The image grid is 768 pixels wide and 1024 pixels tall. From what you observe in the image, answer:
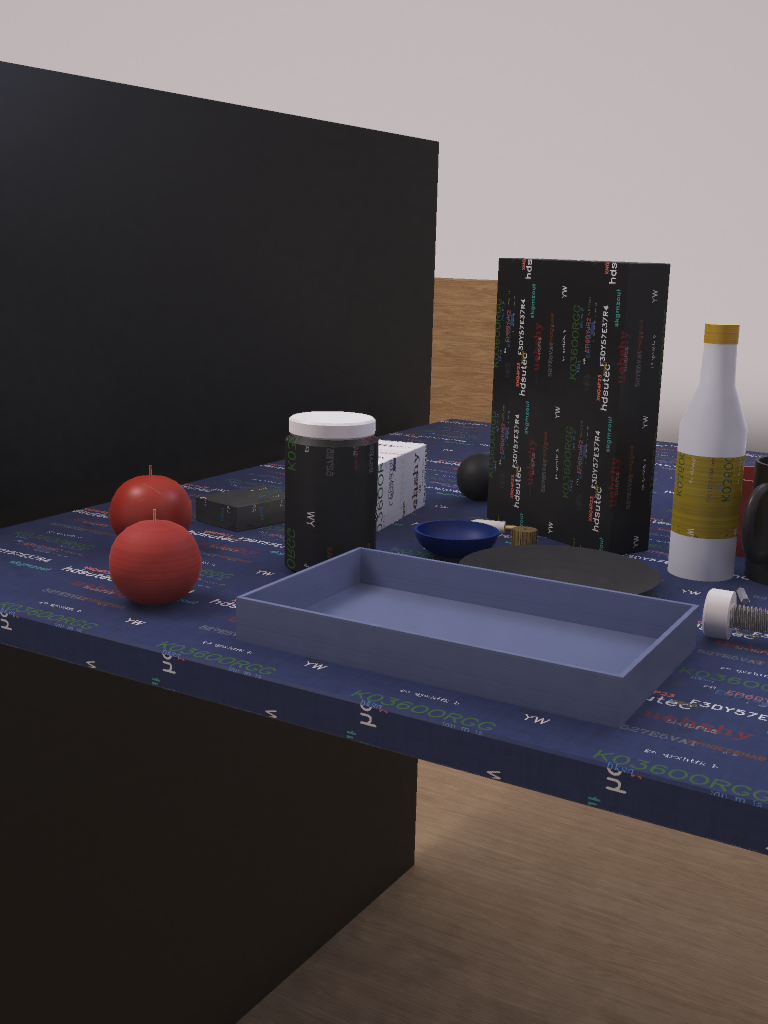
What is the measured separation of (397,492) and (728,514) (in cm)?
36.0

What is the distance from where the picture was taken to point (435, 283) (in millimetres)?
4263

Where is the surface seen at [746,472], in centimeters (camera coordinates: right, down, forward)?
(37.7, -4.1, 121.0)

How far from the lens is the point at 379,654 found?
2.663ft

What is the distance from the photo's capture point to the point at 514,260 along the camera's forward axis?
1.204 metres

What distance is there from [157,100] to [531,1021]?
1.437 metres

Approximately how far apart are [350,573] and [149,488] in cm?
22.0

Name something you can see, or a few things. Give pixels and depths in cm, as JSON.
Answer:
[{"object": "gear", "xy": [524, 535], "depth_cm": 114.2}, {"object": "bottle", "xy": [710, 466], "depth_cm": 104.0}]

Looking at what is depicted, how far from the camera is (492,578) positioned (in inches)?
37.60

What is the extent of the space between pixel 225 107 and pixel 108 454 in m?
0.472

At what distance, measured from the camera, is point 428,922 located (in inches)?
81.27

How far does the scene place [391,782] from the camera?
212.4cm

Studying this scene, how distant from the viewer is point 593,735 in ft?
2.364

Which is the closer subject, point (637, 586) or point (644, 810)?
point (644, 810)

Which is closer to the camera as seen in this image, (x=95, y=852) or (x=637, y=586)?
(x=637, y=586)

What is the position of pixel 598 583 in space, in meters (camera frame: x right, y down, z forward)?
(0.191, 0.064, 1.034)

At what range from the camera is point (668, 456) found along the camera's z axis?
1706mm

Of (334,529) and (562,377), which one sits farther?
(562,377)
